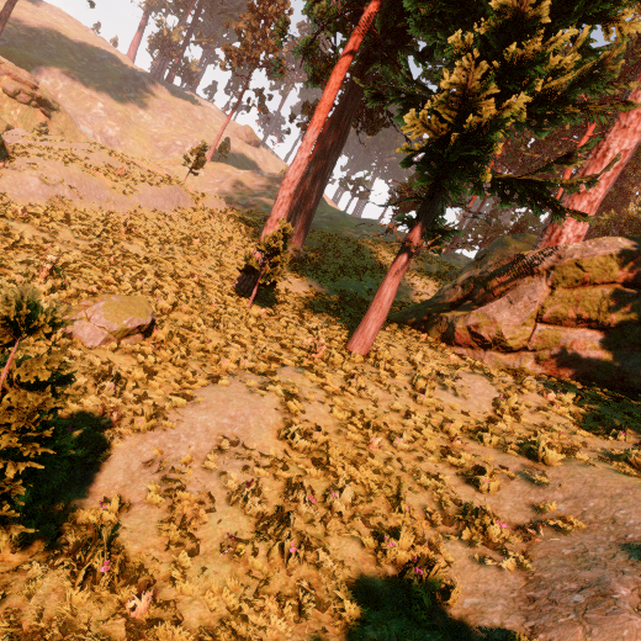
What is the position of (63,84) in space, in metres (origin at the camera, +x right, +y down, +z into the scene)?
(-33.38, -30.62, 46.78)

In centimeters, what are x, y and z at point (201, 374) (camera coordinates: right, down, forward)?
(-294, 128, 955)

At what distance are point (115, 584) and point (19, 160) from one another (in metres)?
20.4

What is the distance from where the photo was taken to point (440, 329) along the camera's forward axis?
648 inches

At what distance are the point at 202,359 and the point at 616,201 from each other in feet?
237

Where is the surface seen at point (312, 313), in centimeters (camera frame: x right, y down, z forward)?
(-42, -35, 1713)

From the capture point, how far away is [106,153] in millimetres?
23916

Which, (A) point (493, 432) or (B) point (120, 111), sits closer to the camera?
(A) point (493, 432)

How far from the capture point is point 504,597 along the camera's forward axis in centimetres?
540

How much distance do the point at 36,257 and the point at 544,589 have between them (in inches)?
592

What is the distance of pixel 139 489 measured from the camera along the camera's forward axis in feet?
20.6

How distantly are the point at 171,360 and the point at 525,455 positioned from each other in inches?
310

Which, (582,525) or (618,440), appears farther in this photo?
(618,440)

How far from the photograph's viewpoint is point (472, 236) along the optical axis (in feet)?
195

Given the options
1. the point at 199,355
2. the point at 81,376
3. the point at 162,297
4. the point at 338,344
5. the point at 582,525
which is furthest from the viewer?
the point at 338,344

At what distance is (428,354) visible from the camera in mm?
14591

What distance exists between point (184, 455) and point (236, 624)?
2.86m

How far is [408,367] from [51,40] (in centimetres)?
7277

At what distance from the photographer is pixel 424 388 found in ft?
35.2

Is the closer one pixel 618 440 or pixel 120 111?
pixel 618 440

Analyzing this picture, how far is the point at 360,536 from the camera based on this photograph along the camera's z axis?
6082 mm

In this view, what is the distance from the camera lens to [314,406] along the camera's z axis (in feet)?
28.8

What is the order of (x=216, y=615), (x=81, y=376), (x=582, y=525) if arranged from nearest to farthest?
(x=216, y=615), (x=582, y=525), (x=81, y=376)
